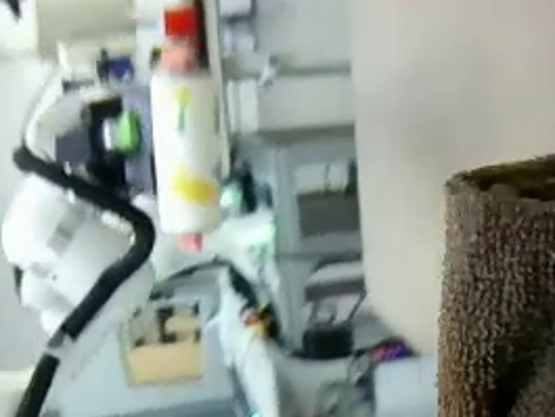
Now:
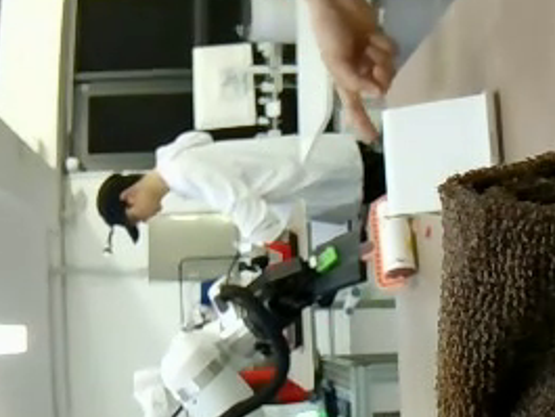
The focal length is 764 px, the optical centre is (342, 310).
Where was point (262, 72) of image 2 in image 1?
out of view
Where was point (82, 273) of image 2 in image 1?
out of view
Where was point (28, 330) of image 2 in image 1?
out of view
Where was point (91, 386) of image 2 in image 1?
out of view
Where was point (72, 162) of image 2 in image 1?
out of view
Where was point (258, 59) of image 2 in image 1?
out of view
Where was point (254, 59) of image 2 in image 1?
out of view
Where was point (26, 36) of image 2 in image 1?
out of view
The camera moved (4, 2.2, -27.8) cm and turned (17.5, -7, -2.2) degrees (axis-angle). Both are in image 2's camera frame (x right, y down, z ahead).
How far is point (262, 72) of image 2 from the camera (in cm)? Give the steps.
In image 1: out of view, so can't triangulate
Estimated depth: about 489.4 cm
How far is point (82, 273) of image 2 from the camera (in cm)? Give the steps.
In image 1: out of view, so can't triangulate
Estimated depth: about 512.8 cm
